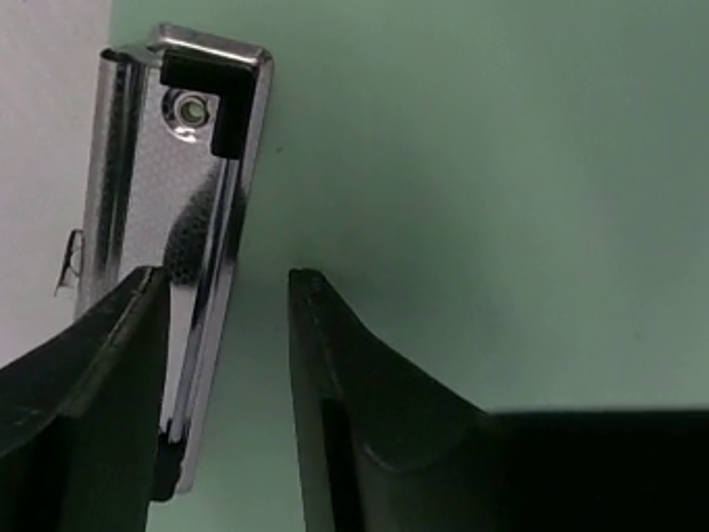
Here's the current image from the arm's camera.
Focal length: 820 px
[request] How much distance separates the camera from point (x=616, y=140)?
A. 5 inches
B. 4 inches
[reply] A
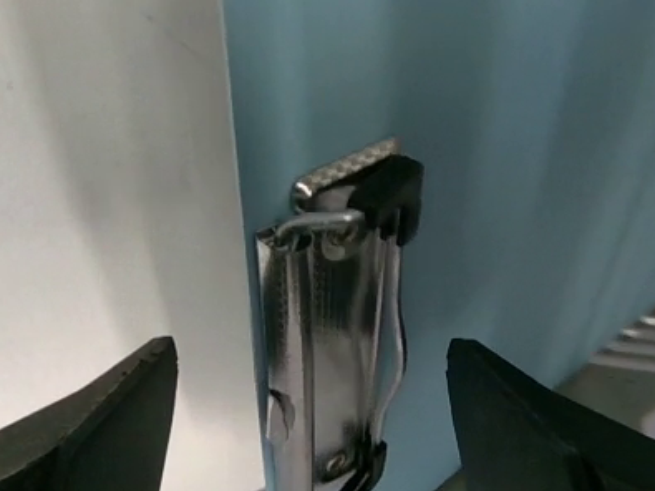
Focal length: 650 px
[request] How much distance separates the camera from point (x=453, y=370)?
A. 11 inches
B. 3 inches
C. 1 inch
D. 6 inches
[reply] D
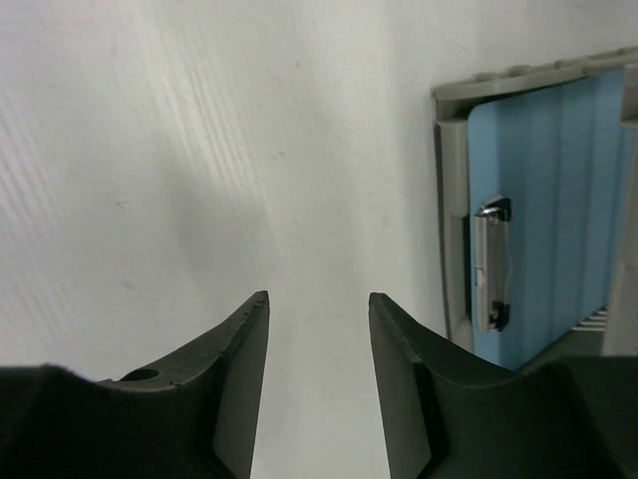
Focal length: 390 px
[request] How much distance separates the camera from point (x=186, y=305)?
A. 8 inches
B. 4 inches
[reply] A
